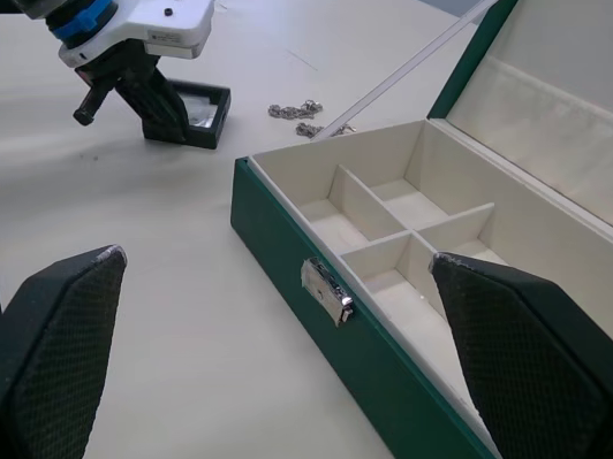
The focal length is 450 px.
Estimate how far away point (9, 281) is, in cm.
27.5
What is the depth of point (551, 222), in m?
0.294
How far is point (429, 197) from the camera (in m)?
0.368
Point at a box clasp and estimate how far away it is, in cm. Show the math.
Position in the image: (318, 280)
Edge pixels: (303, 263), (349, 317)
Size in the image = sqrt((349 - 303)^2 + (317 - 263)^2) = 71 px
True size: about 3.7 cm
Depth = focal length * true size / size in the image = 450 * 3.7 / 71 = 23.5 cm
